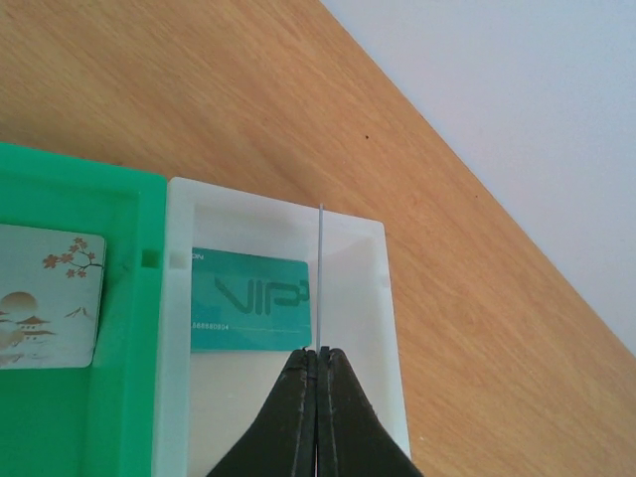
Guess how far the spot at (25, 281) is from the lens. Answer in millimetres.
The depth is 164 millimetres.
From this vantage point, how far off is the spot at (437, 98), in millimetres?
Maybe 415 millimetres.
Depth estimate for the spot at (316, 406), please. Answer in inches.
2.8 inches or so.
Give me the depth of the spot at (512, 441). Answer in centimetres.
About 36.2 centimetres from the camera.
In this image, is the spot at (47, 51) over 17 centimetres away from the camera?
Yes.
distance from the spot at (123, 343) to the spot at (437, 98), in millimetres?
My estimate is 388 millimetres.
